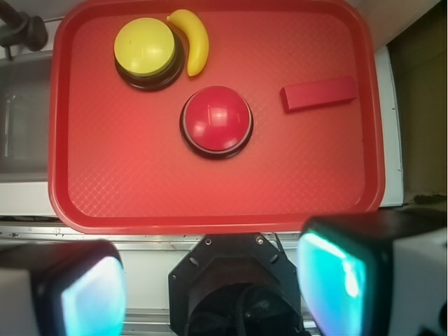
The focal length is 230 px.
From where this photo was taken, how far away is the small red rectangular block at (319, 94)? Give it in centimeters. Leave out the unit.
29.1

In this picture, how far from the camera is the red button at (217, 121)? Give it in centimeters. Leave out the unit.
26.6

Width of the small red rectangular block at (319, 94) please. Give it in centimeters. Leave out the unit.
3.2

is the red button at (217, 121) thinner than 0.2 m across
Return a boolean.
true

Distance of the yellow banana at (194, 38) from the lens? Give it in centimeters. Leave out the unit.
28.4

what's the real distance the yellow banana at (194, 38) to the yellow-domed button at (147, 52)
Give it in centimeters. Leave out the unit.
6.2

